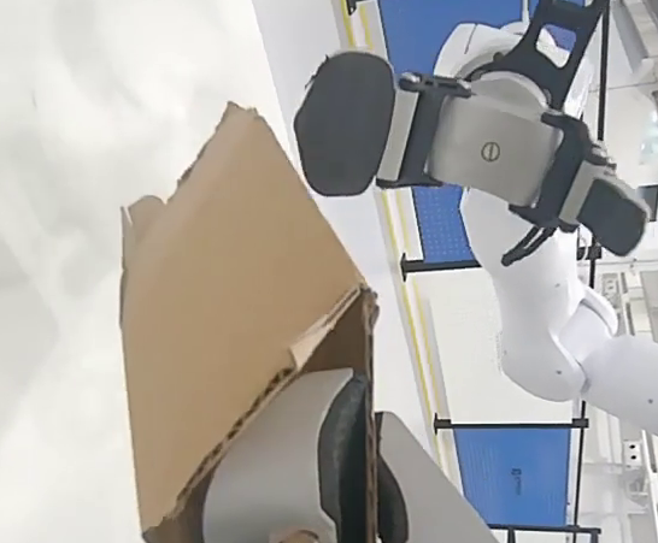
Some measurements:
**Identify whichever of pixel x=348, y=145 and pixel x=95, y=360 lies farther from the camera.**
pixel x=95, y=360

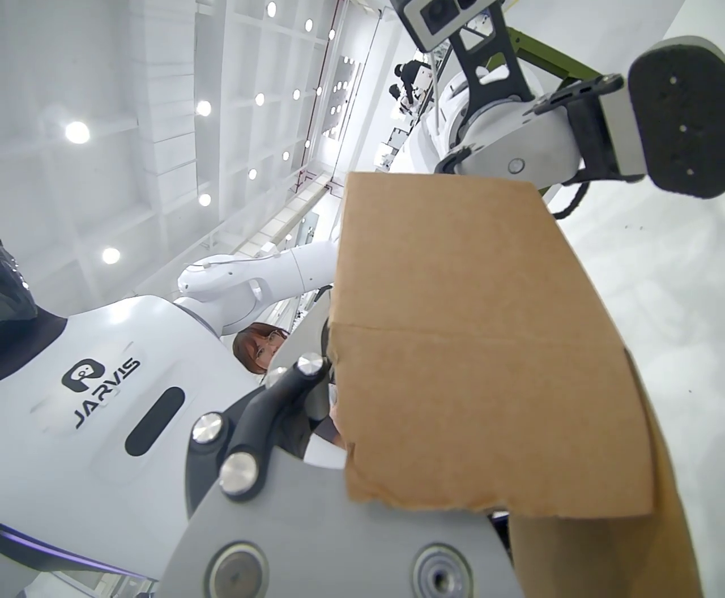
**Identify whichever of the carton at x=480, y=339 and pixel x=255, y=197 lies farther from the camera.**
pixel x=255, y=197

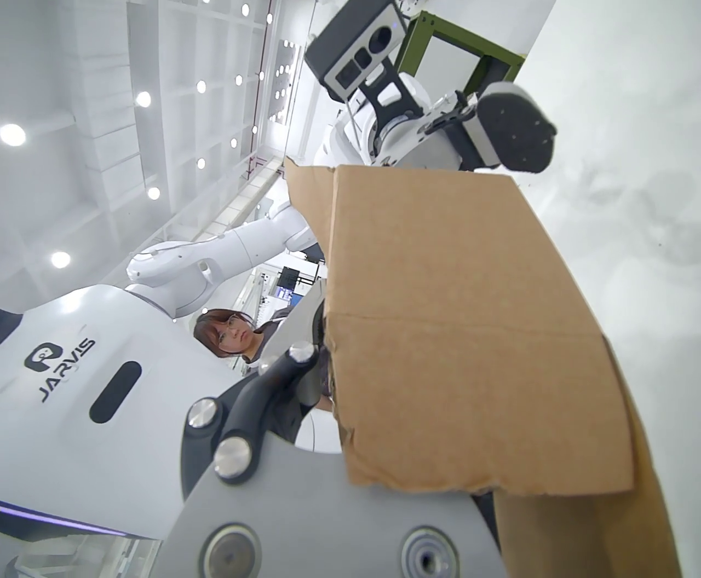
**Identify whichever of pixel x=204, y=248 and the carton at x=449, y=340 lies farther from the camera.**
pixel x=204, y=248

